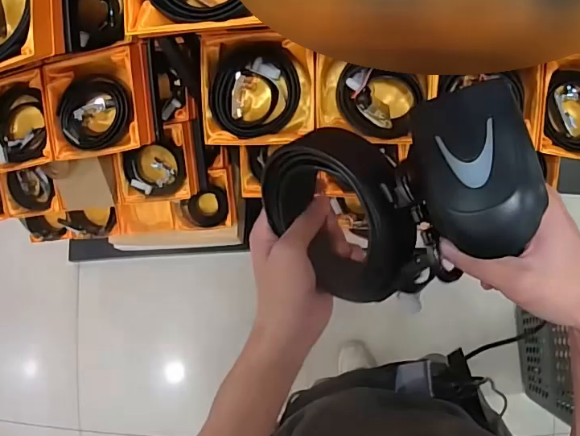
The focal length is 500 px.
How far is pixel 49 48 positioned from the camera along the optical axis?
43.4 cm

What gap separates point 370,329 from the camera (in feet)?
5.441

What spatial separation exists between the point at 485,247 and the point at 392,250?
0.063 m

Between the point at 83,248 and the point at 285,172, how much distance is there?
1.502 metres

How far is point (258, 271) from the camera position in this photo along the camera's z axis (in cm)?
36.7

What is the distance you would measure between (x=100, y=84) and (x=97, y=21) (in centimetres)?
9.6

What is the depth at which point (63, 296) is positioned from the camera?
5.432ft

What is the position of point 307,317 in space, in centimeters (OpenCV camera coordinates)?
(1.3, 7.3, 35.8)

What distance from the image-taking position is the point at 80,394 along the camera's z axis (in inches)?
61.52

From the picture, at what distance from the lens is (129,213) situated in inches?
50.60

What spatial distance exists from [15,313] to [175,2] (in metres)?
1.642

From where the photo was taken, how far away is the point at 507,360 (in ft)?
4.718

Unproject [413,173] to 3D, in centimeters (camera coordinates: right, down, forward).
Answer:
(7.2, -2.7, 28.7)

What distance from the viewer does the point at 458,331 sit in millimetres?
1557

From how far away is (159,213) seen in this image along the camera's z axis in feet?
4.407

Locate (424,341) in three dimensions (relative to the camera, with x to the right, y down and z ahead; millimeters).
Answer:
(448, 406, 1576)
